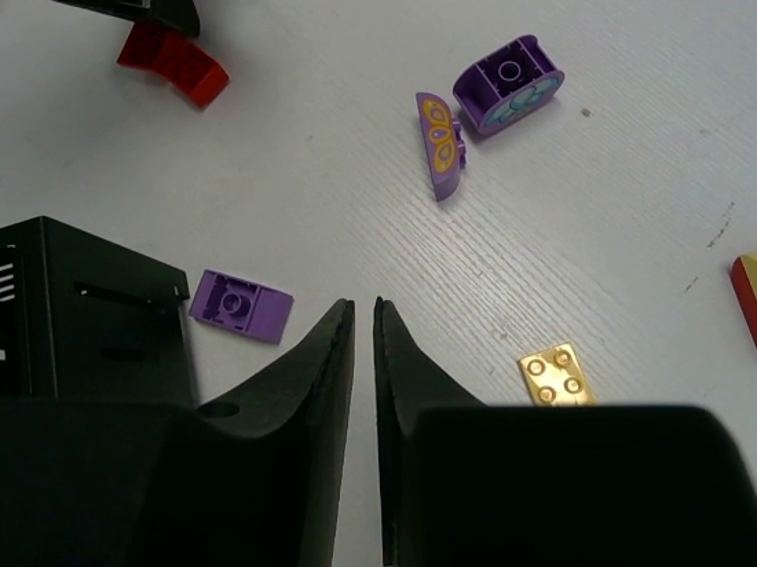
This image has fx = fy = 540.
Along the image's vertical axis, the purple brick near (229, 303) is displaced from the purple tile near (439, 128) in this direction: down.
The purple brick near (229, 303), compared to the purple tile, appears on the left side in the image.
